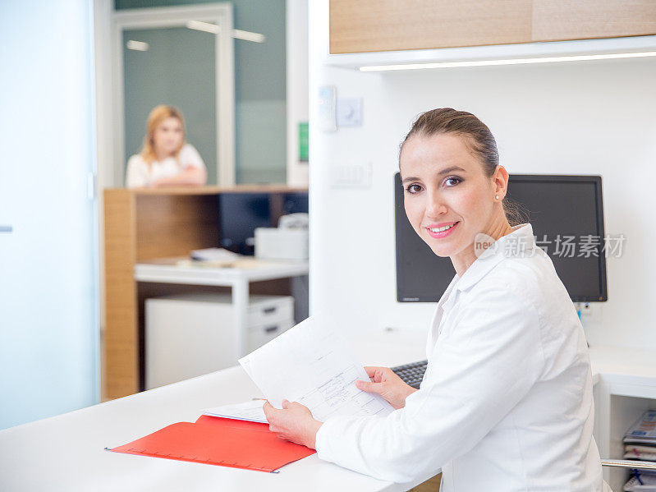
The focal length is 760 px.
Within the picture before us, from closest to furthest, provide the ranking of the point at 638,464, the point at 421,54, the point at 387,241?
the point at 638,464
the point at 421,54
the point at 387,241

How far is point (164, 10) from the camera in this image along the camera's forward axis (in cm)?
679

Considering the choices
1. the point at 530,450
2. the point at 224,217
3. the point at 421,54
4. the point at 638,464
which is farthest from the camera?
the point at 224,217

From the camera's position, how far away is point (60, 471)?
123 cm

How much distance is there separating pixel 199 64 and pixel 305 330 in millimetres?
5629

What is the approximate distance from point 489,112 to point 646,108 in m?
0.48

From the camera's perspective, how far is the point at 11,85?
303cm

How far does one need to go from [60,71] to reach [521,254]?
2401mm

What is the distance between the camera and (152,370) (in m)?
4.22

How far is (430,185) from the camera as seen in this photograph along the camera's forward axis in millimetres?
1314

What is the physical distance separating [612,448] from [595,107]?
3.45 feet

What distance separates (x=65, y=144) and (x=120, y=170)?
3920 millimetres

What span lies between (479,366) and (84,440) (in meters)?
0.73

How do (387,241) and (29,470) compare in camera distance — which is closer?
(29,470)

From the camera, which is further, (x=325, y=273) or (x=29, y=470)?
(x=325, y=273)

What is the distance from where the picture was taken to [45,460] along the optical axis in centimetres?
127

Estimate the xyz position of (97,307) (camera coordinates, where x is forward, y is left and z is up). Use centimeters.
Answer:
(320, 97, -26)

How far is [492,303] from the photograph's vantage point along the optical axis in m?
1.16

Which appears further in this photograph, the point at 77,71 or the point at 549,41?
the point at 77,71

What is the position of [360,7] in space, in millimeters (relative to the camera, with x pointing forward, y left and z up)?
(2258, -95, 705)

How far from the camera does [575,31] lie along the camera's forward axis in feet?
6.70

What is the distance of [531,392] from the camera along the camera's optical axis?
3.89 feet

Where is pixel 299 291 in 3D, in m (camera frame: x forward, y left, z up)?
(4.75, 0.18, -0.28)
